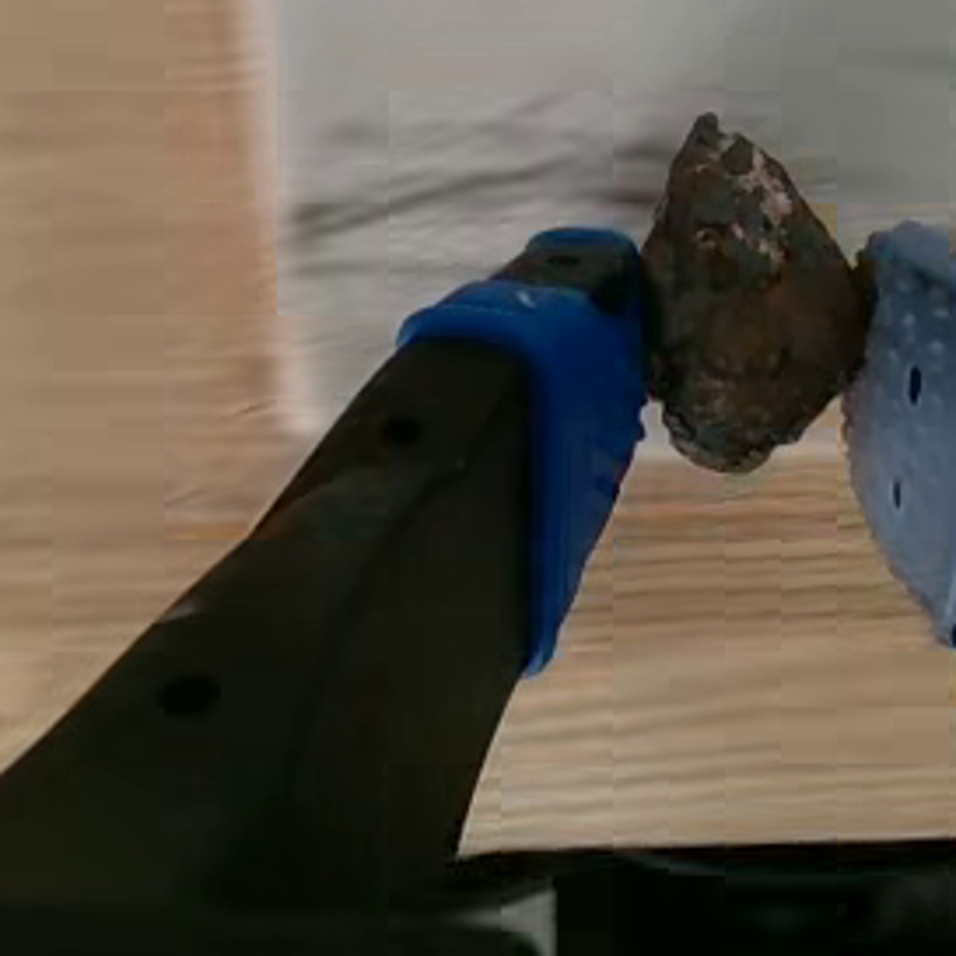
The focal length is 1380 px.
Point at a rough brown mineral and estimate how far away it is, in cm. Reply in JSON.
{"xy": [758, 292], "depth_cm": 12.4}
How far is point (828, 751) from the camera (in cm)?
16.2
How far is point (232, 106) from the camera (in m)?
0.122
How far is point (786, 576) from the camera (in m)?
0.150
